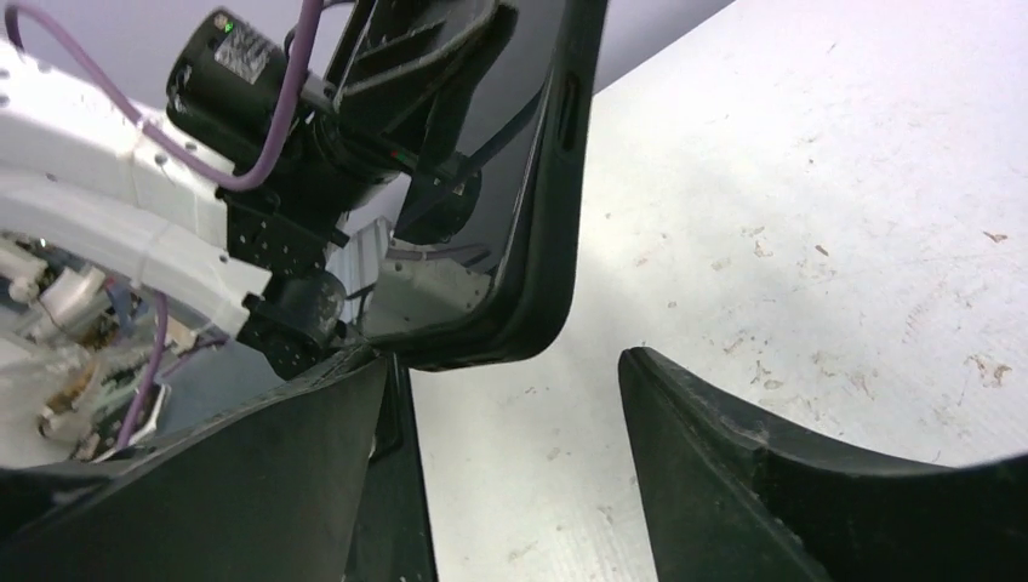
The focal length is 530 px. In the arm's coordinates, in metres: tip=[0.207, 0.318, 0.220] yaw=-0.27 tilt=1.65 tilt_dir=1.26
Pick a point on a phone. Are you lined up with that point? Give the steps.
Phone: at (469, 306)
Where the gripper would land, going straight down: (499, 354)
Error right in the picture ~ 0.013 m (measured parallel to the ground, though from here the point appears left of the landing spot)
Error up in the picture ~ -0.015 m (measured parallel to the ground, though from here the point appears above the landing spot)
Picture right, in the arm's axes = (cos(yaw), sin(yaw)) = (cos(-0.27), sin(-0.27)) = (0.964, -0.267)
Picture up, in the arm's axes = (-sin(yaw), cos(yaw)) = (0.267, 0.964)
Move = error right * picture right + error up * picture up = 0.013 * (0.964, -0.267) + (-0.015) * (0.267, 0.964) = (0.009, -0.018) m
Goal = tip + move = (0.207, 0.318) + (0.009, -0.018) = (0.216, 0.300) m
Distance to move = sqrt(0.009**2 + (-0.018)**2) = 0.02012 m
Lined up (within 0.02 m)? 0.02012 >= 0.02, so no
